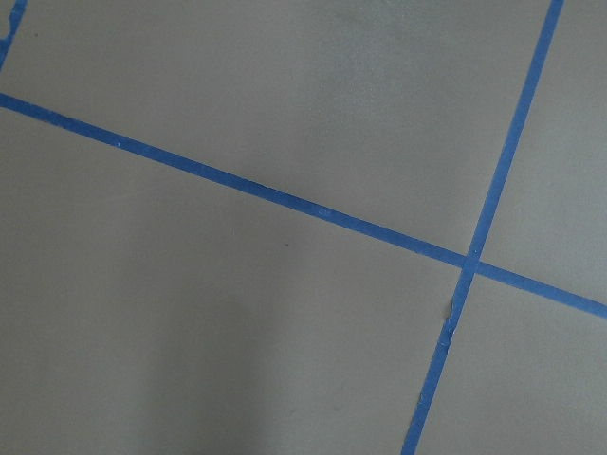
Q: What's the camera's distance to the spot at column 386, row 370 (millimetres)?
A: 338 mm
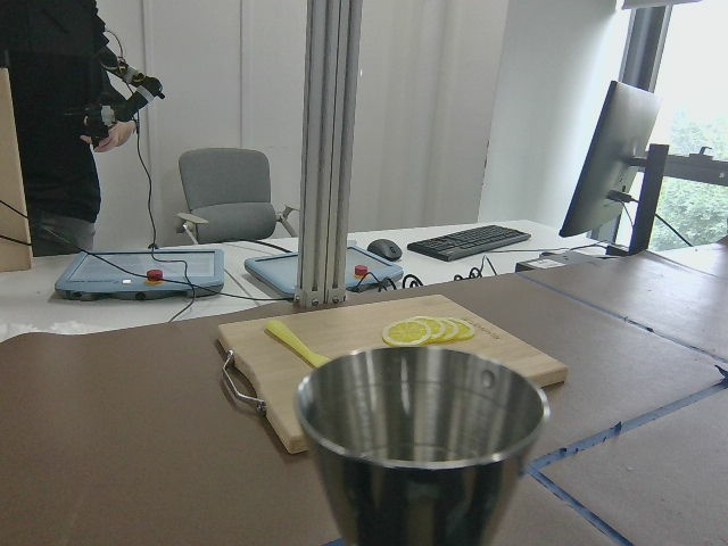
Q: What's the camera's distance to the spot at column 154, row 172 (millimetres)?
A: 2393 mm
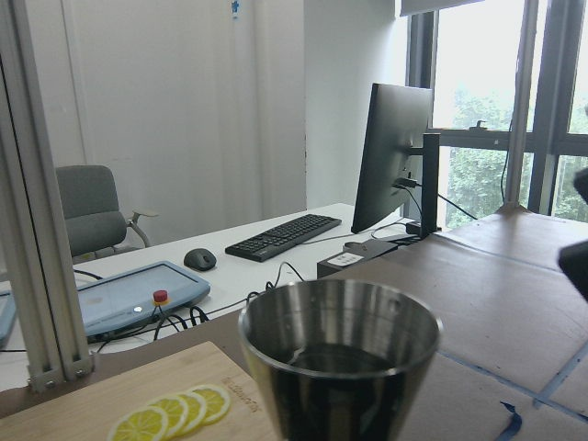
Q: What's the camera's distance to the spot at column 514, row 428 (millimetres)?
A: 430 mm
